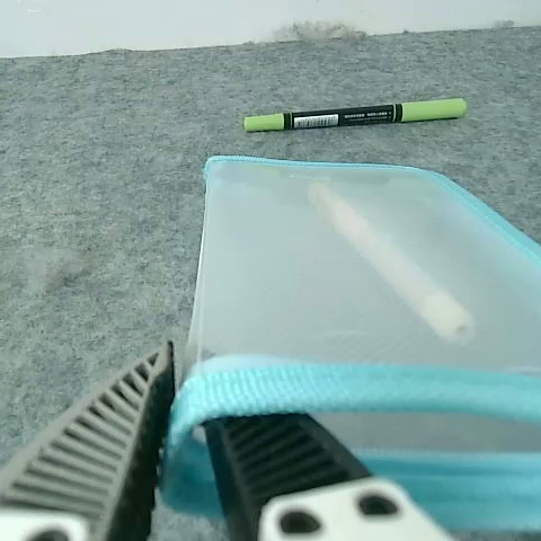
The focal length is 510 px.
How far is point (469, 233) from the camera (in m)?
0.240
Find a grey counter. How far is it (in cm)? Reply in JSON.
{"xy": [20, 249], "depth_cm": 27.0}
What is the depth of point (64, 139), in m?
0.335
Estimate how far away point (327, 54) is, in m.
0.390
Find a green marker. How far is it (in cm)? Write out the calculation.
Position in the image: (357, 113)
Edge pixels: (243, 124), (467, 107)
Apparent span = sqrt((467 - 243)**2 + (124 - 107)**2) = 225 px
Physical span ~ 14.2 cm
Depth = focal length * physical span / apparent span = 510 * 14.2 / 225 = 32.2 cm
